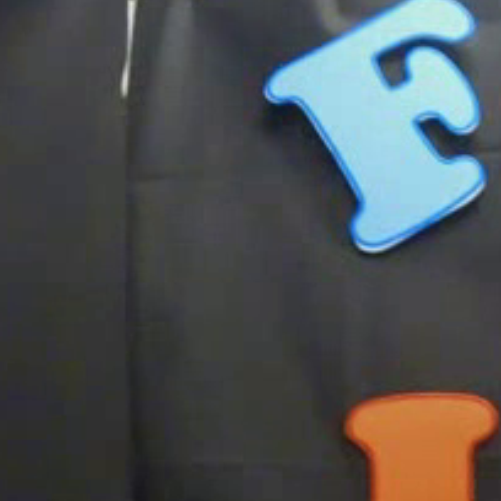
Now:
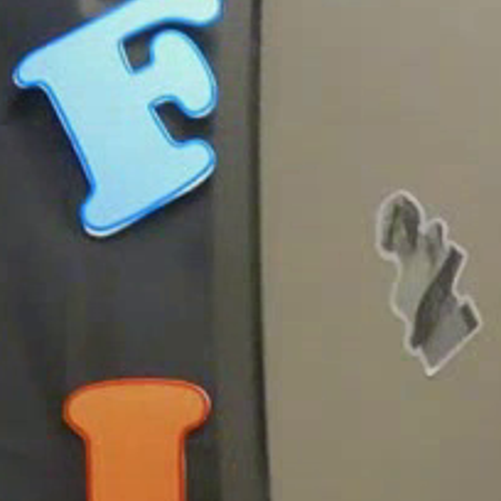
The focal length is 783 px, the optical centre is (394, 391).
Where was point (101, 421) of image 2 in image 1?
[385, 435]
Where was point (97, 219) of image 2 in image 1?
[368, 236]
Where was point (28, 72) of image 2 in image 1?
[280, 87]
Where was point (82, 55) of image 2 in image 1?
[334, 70]
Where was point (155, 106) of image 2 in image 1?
[418, 123]
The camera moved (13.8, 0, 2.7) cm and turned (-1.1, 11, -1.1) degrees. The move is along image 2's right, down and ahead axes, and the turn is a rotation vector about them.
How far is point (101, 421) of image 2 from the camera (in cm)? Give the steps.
In image 1: (385, 435)
Lens distortion: too large to triangulate
Depth ≈ 77.3 cm
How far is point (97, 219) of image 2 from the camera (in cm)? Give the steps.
In image 1: (368, 236)
Lens distortion: too large to triangulate
Depth ≈ 78.8 cm
